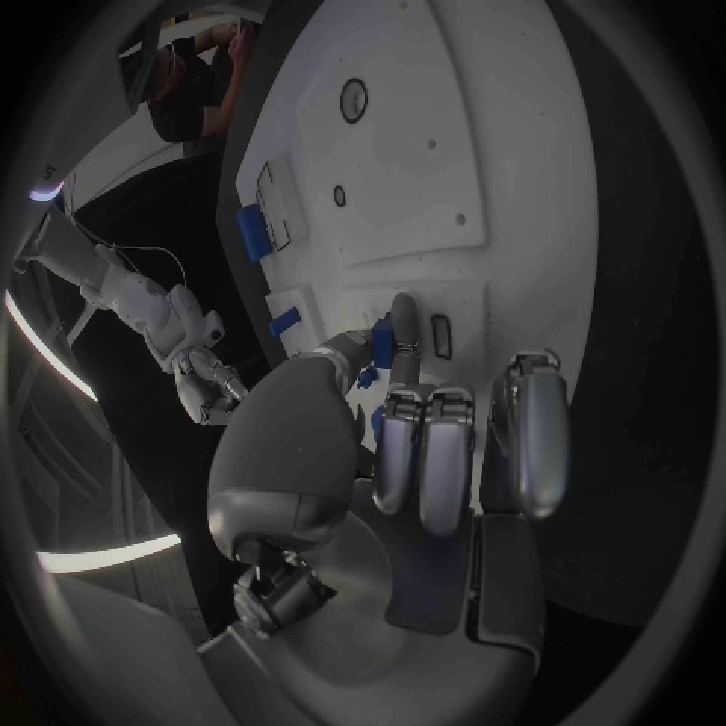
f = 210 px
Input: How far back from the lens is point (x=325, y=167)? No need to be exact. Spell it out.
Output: five inches
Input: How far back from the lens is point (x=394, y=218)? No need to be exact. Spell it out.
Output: four inches
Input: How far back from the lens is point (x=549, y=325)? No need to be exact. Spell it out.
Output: three inches
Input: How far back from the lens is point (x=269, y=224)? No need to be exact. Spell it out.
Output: eight inches
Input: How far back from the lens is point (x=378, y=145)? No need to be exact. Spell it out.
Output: three inches
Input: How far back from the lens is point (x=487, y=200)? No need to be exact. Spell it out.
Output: three inches
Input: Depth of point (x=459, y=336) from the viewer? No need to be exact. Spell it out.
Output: four inches
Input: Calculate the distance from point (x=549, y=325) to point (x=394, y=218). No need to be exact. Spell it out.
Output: four inches
